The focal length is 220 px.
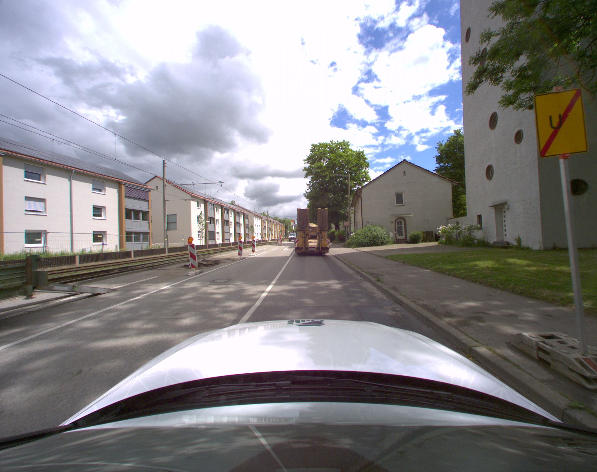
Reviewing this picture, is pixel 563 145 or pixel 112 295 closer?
pixel 563 145

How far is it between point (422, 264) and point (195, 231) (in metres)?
36.2

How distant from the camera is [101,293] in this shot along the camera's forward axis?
6238 millimetres

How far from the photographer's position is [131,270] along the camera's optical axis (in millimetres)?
10844

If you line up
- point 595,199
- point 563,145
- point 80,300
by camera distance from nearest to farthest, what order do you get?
point 563,145
point 80,300
point 595,199

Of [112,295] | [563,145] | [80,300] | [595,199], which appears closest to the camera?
[563,145]

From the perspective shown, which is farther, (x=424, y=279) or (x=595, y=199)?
(x=595, y=199)

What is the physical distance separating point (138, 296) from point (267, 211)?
70744 mm

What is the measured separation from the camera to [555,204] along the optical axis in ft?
33.1

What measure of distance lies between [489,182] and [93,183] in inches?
1359

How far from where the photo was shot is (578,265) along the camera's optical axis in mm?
5995

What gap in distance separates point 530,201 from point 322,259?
10.9 metres

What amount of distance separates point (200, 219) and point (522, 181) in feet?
131

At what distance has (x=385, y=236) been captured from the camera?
22.8 metres

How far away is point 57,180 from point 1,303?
23.5 m

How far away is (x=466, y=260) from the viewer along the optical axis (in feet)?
27.3

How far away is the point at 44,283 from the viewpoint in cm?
431

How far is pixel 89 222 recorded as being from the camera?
22.0 m

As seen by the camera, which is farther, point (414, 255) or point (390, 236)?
point (390, 236)

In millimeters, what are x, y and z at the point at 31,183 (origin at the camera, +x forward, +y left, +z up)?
(17963, 21823, 4060)

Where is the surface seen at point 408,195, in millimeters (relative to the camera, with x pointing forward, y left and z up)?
(23663, -11151, 4115)

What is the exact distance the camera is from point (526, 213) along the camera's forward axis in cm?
1126

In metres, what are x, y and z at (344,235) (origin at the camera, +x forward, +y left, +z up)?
(34.28, -6.45, -0.07)
